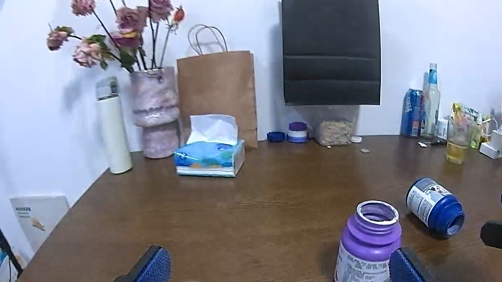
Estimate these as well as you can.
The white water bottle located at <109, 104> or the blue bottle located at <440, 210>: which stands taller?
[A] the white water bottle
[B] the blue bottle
A

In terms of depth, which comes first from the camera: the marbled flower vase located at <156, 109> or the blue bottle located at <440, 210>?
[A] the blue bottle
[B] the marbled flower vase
A

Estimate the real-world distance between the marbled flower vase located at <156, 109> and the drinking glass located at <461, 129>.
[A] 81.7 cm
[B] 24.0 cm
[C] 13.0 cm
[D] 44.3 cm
A

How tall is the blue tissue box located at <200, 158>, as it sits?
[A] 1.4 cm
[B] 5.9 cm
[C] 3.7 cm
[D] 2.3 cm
B

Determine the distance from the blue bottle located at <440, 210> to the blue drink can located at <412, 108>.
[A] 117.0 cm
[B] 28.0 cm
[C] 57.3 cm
C

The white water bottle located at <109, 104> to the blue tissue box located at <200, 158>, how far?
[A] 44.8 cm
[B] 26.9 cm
B

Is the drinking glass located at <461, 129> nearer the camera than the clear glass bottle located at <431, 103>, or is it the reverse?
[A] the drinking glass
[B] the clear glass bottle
A

